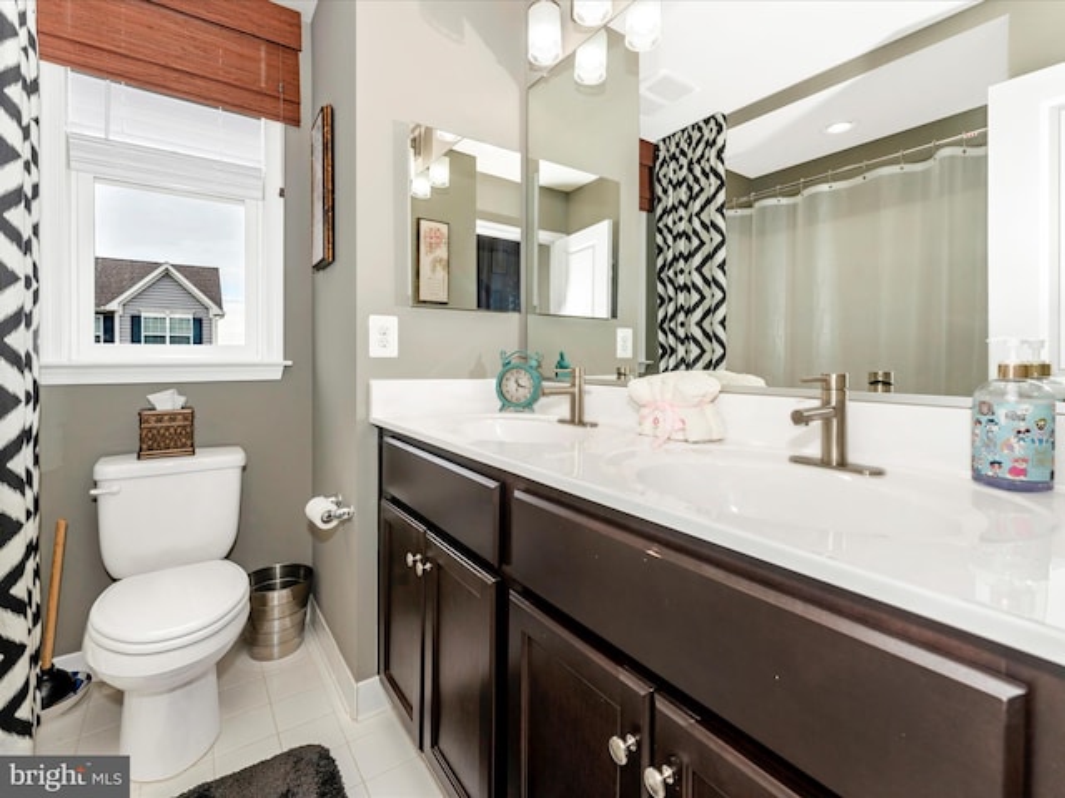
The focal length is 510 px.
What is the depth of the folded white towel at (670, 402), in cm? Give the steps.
Opposite edges: (627, 390), (721, 390)
Actual span ≈ 20.7 cm
Span in the image = 721 − 627 = 94 px
Distance from the camera = focal length × actual span ÷ span in the image = 510 × 20.7 ÷ 94 = 112.3 cm
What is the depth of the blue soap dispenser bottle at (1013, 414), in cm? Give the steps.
Opposite edges: (1015, 338), (1012, 490)
Actual span ≈ 20.9 cm
Span in the image = √((1015 − 1012)² + (490 − 338)²) = 152 px
Distance from the camera = focal length × actual span ÷ span in the image = 510 × 20.9 ÷ 152 = 70.1 cm
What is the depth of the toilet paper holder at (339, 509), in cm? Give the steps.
Opposite edges: (322, 512), (354, 512)
Actual span ≈ 10.1 cm
Span in the image = 354 − 322 = 32 px
Distance from the camera = focal length × actual span ÷ span in the image = 510 × 10.1 ÷ 32 = 161.0 cm
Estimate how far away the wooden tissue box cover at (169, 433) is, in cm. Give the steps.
Opposite edges: (138, 433), (194, 433)
Actual span ≈ 19.1 cm
Span in the image = 194 − 138 = 56 px
Distance from the camera = focal length × actual span ÷ span in the image = 510 × 19.1 ÷ 56 = 173.9 cm
